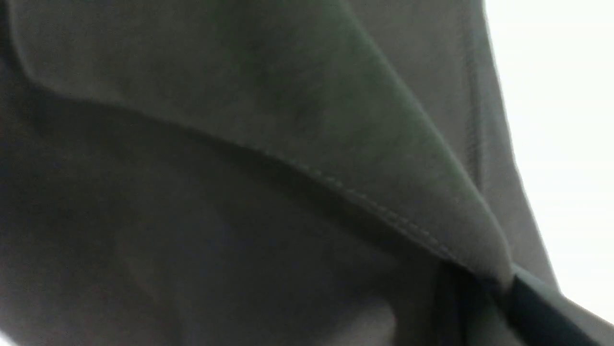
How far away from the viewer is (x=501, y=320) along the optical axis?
8.4 cm

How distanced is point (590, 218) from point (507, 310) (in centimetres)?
18.8

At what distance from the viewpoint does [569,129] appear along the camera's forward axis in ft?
0.74

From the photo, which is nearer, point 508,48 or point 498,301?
point 498,301

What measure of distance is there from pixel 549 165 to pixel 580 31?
0.231 feet

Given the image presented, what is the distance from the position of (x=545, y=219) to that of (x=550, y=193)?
0.044ft

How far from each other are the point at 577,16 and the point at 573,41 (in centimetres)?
1.3

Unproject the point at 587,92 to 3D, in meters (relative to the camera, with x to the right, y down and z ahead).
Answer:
(0.142, -0.046, 0.229)

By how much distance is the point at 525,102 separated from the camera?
0.21m

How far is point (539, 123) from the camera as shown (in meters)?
0.22

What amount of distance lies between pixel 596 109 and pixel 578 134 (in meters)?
0.02

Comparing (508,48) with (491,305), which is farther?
(508,48)

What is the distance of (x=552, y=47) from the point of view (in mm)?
217

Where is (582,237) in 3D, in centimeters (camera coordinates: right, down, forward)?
(14.5, 3.1, 23.7)

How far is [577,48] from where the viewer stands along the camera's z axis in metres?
0.22

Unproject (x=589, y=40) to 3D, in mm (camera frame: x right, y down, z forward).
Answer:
(142, -73, 227)

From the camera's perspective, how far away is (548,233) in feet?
0.74

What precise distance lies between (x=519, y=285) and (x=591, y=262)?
7.32 inches

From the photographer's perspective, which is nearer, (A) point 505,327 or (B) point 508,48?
(A) point 505,327

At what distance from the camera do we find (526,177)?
0.22m

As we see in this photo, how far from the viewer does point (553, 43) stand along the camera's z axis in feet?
0.71
